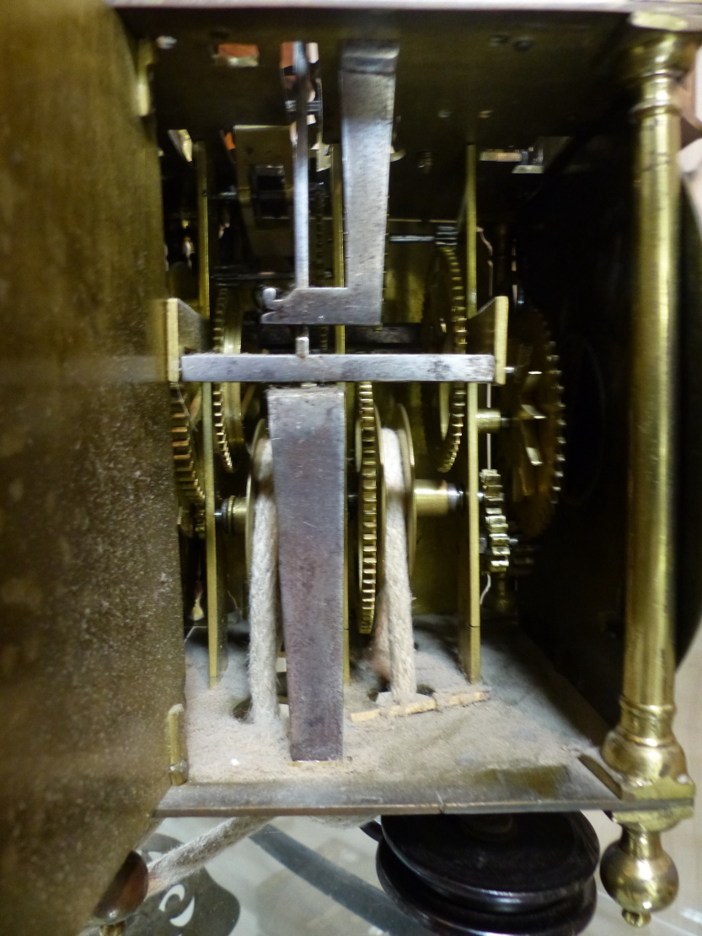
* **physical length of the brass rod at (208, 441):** 5.9 inches
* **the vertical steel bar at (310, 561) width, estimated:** 0.6 inches
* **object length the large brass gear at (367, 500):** 2.6 inches
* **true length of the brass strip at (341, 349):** 5.7 inches
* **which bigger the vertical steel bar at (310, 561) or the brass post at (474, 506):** the brass post
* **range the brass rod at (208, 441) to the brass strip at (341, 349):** 1.8 inches
